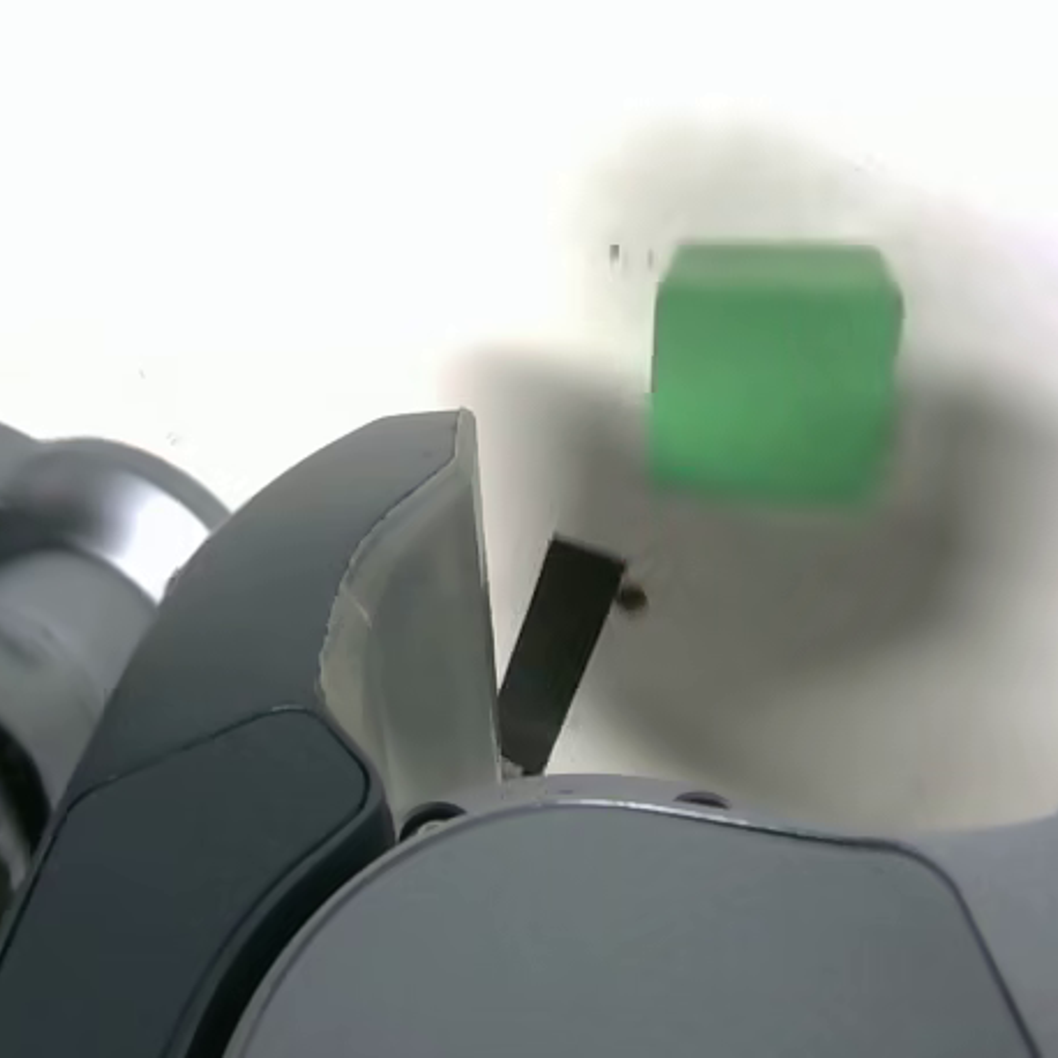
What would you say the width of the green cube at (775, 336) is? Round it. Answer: 5 centimeters
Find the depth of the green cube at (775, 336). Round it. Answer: 18 centimeters
